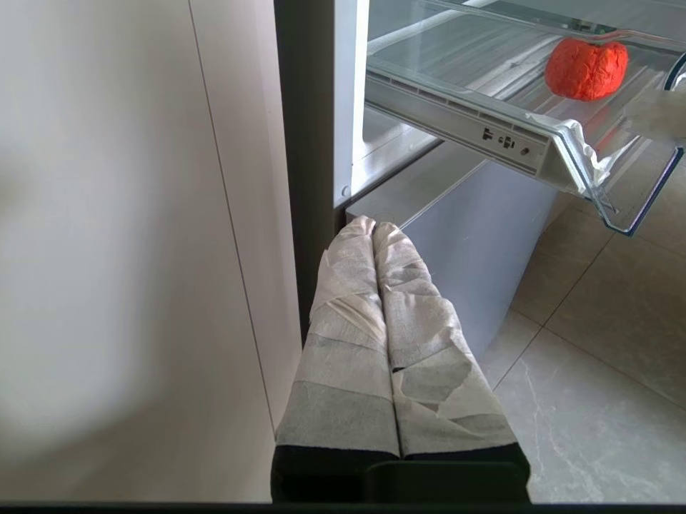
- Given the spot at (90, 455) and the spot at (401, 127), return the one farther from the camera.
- The spot at (401, 127)
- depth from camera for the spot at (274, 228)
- About 16.5 inches
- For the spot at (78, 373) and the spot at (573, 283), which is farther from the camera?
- The spot at (573, 283)
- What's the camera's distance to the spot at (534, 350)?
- About 49.6 inches
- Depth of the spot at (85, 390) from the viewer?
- About 13.0 inches
